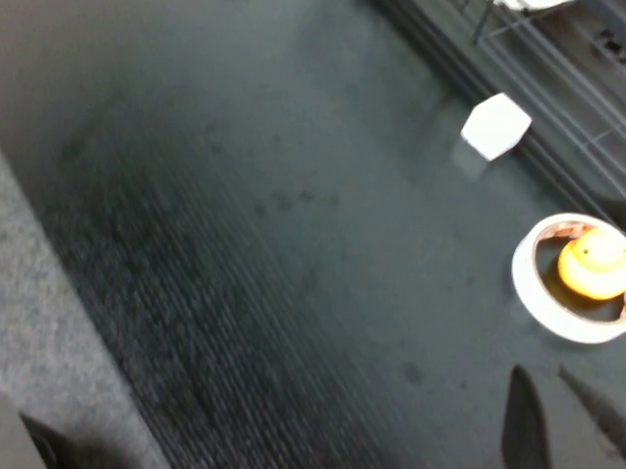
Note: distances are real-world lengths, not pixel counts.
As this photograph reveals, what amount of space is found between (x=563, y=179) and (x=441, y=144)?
0.320 feet

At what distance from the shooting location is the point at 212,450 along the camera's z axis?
1.146ft

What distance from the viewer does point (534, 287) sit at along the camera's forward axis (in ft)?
1.384

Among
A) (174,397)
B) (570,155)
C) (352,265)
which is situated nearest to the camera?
(174,397)

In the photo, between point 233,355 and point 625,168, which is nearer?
point 233,355

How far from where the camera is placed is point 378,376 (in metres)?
0.387

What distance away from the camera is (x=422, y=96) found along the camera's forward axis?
1.690 ft

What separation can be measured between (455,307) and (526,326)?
0.165 ft

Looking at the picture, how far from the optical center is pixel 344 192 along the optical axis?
0.453 metres

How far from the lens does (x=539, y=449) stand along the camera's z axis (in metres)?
0.097

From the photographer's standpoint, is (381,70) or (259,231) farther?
(381,70)

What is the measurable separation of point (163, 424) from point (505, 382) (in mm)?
215

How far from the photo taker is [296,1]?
1.802 feet

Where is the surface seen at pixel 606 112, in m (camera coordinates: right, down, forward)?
(0.240, -0.100, 0.514)

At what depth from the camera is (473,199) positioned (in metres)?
0.470

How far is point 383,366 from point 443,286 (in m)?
0.076

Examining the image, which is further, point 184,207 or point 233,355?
point 184,207

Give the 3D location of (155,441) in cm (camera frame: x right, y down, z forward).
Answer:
(-8.9, 11.7, 34.8)

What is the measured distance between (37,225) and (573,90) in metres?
0.428

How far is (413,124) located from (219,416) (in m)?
0.275

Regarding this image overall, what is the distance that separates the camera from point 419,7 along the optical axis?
1.793ft

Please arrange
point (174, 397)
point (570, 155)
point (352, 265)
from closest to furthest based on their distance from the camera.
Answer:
point (174, 397) < point (352, 265) < point (570, 155)

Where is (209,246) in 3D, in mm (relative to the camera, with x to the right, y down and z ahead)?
(-70, 8, 412)
